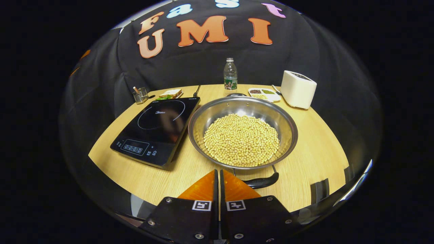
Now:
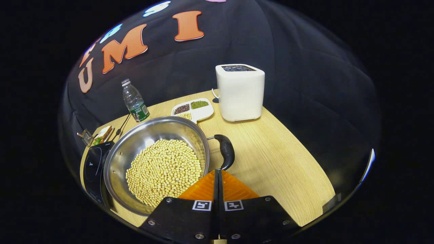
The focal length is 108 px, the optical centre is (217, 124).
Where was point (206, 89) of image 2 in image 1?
[267, 83]
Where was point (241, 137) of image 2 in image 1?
[298, 116]
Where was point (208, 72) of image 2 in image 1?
[270, 71]
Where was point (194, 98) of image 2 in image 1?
[261, 87]
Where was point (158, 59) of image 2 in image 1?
[235, 51]
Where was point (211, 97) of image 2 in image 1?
[274, 90]
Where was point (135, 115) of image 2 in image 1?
[230, 84]
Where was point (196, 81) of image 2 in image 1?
[260, 76]
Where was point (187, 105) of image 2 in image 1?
[258, 90]
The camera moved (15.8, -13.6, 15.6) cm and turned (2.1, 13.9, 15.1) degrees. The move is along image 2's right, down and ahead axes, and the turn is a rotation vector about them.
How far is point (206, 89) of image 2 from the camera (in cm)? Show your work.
Match in image 1: (267, 83)
Lens distortion: too large to triangulate
Depth by eye ~ 63.8 cm
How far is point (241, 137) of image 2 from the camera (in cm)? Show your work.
Match in image 1: (298, 116)
Lens distortion: too large to triangulate
Depth by eye ~ 26.4 cm
